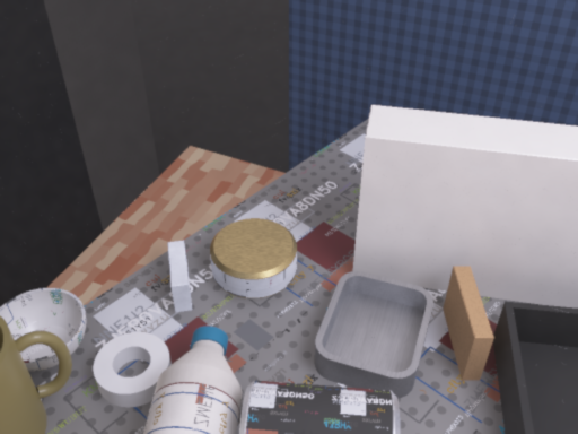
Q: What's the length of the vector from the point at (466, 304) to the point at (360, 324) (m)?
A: around 0.101 metres
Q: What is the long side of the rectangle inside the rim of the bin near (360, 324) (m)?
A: around 0.095 metres
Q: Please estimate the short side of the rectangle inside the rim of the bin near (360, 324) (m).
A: around 0.076 metres
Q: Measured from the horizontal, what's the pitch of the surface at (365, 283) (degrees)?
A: around 89°
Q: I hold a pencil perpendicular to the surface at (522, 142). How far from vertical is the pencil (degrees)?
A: around 0°
